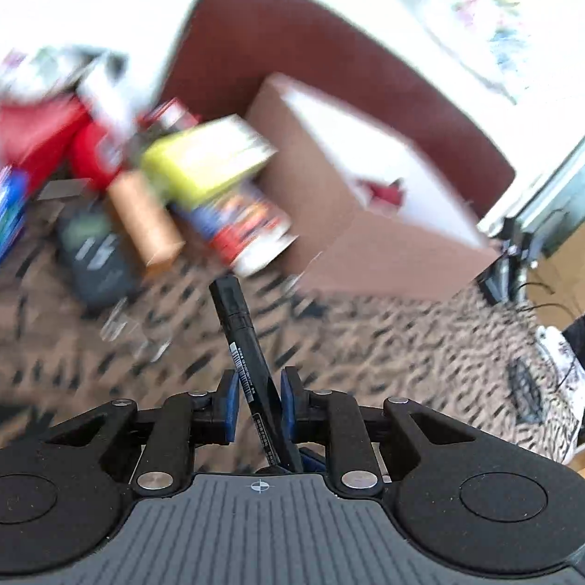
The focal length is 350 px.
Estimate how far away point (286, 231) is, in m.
0.330
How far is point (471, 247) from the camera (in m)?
0.348
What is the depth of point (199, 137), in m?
0.304
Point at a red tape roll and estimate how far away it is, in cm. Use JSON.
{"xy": [94, 152], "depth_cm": 26.4}
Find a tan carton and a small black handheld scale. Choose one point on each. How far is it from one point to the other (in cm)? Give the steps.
Tan carton: at (146, 222), depth ≈ 25.4 cm
Small black handheld scale: at (94, 255), depth ≈ 23.0 cm
Gap in the image plane ≈ 4.2 cm
Depth gap = 25.4 - 23.0 = 2.4 cm
Total distance = √(gap in the image plane² + depth gap²) = √(4.2² + 2.4²) = 4.8 cm
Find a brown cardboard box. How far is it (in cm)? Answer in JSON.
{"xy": [360, 198], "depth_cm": 25.6}
